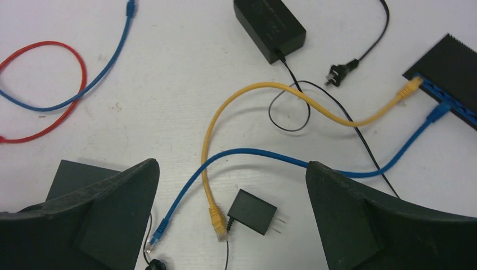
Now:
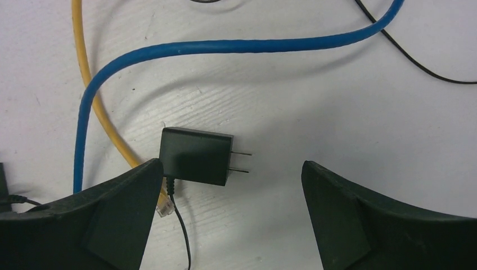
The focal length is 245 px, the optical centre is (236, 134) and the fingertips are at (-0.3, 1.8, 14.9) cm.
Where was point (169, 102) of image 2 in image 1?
[245, 175]
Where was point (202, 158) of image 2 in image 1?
[256, 214]
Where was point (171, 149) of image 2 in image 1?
[240, 202]
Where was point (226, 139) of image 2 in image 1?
[273, 207]
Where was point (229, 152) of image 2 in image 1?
[272, 216]
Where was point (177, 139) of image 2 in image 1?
[245, 198]
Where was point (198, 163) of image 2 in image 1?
[253, 216]
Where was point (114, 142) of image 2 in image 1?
[205, 187]
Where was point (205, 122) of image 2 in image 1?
[262, 193]
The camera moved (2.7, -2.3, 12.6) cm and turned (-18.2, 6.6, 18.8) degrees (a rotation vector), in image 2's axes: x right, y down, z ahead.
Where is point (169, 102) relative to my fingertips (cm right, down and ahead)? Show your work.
In image 1: (245, 175)
Lens distortion: small
Without the rotation = (245, 175) rotated by (18.2, -6.6, -18.8) degrees = (217, 97)
Parallax in x = 217 - 169 = 48 px
Pixels from centre = 217 - 236 = -19 px
Depth = (focal length × move right - pixels from centre × move ahead) / parallax = (245 × 2.7 - (-19) × 12.6) / 48 = (661.5 - (-239.4)) / 48 = 900.9 / 48 = 18.8 cm
Right of the camera = (x - centre x) × depth / focal length = (169 - 236) × 18.8 / 245 = -5.1 cm
Down from the camera = (y - centre y) × depth / focal length = (102 - 134) × 18.8 / 245 = -2.5 cm
Offset = (right, down, depth) - fingertips = (-5.1, -2.5, 18.8) - (-0.3, 1.8, 14.9) = (-4.8, -4.3, 3.9) cm
Is that point where the fingertips would close? no
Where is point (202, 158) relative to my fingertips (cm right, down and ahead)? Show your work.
In image 1: (256, 214)
Lens distortion: small
Without the rotation = (256, 214) rotated by (18.2, -6.6, -18.8) degrees = (239, 129)
Parallax in x = 239 - 202 = 37 px
Pixels from centre = 239 - 236 = 3 px
Depth = (focal length × move right - pixels from centre × move ahead) / parallax = (245 × 2.7 - 3 × 12.6) / 37 = (661.5 - 37.8) / 37 = 623.7 / 37 = 16.9 cm
Right of the camera = (x - centre x) × depth / focal length = (202 - 236) × 16.9 / 245 = -2.3 cm
Down from the camera = (y - centre y) × depth / focal length = (158 - 134) × 16.9 / 245 = 1.7 cm
Offset = (right, down, depth) - fingertips = (-2.3, 1.7, 16.9) - (-0.3, 1.8, 14.9) = (-2.0, -0.1, 2.0) cm
Is that point where the fingertips would close? maybe
